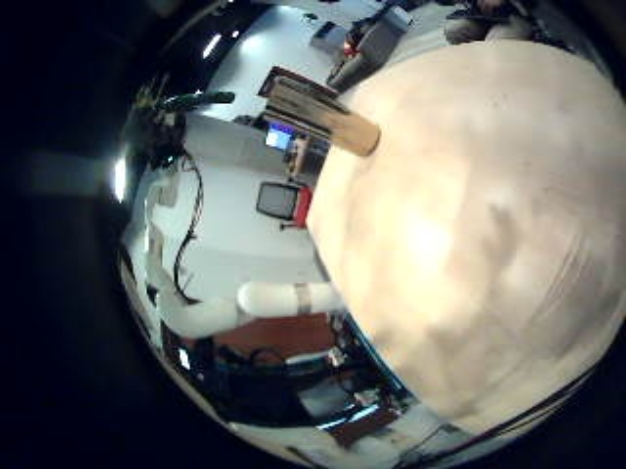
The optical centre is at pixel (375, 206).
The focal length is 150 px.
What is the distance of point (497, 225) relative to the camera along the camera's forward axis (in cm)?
15.1

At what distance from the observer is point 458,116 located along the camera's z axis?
0.21 m

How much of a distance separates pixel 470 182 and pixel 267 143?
2.29m

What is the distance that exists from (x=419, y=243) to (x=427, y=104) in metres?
0.29

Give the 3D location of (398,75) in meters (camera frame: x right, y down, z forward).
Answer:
(0.072, -0.428, 0.372)

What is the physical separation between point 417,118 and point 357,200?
251mm

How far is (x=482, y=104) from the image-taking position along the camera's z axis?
17.9cm

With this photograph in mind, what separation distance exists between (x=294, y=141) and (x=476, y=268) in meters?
2.27

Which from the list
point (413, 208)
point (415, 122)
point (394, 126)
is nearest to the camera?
point (413, 208)

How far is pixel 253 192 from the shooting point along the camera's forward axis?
1.81 metres

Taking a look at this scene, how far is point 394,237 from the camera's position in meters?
0.28

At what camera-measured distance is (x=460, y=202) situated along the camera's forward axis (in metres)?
0.20

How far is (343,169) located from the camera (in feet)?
1.63

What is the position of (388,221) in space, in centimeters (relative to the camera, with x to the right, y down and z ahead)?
(2.5, 3.1, 29.4)

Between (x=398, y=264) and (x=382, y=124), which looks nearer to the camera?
(x=398, y=264)

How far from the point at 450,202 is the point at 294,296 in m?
0.44

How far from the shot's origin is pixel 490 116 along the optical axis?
16.9 centimetres

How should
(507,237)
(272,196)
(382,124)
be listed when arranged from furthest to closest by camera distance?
(272,196), (382,124), (507,237)

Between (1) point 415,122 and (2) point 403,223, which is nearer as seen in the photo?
(2) point 403,223

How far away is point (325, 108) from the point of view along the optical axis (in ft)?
0.88

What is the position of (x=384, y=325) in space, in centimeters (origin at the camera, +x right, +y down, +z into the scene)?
(1.7, 23.9, 24.2)

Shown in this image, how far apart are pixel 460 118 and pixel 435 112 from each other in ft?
0.20

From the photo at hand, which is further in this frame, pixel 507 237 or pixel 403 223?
pixel 403 223
